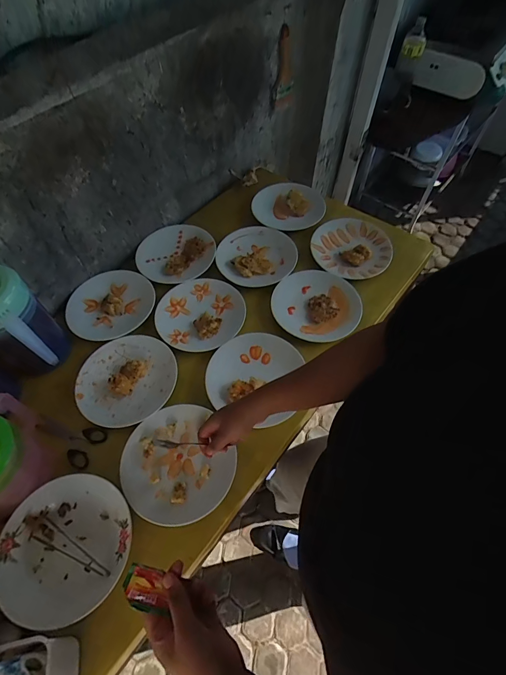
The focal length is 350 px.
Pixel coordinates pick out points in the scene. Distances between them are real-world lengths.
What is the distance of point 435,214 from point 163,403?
2.366 metres

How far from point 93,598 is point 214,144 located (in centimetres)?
110.1

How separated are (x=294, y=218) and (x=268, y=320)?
0.415 m

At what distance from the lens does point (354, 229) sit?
0.982m

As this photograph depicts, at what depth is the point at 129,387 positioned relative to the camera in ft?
2.303

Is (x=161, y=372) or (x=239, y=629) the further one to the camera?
(x=239, y=629)

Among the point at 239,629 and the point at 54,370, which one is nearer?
the point at 54,370

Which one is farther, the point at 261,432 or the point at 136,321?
the point at 136,321

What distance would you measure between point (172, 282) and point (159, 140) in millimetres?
354

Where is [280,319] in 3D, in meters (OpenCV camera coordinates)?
(0.063, -0.042, 0.808)

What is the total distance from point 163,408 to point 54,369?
279 millimetres

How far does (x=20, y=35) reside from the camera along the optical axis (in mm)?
623

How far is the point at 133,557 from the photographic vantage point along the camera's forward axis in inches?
21.54

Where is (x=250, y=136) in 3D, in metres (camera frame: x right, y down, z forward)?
(-0.010, -0.684, 1.182)

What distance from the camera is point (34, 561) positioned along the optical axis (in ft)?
1.816

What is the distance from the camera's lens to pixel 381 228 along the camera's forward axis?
99.4cm

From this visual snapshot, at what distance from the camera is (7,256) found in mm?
698

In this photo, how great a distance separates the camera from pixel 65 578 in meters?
0.544

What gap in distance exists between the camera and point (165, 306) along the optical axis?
0.838m

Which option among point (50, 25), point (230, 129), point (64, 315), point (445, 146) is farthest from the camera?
point (445, 146)

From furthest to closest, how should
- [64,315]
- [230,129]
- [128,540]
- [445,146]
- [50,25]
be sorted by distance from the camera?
[445,146] > [230,129] > [64,315] > [50,25] > [128,540]

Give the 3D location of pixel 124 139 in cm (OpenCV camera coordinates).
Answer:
(-29.1, -45.0, 78.7)

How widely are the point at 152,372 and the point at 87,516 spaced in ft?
0.927
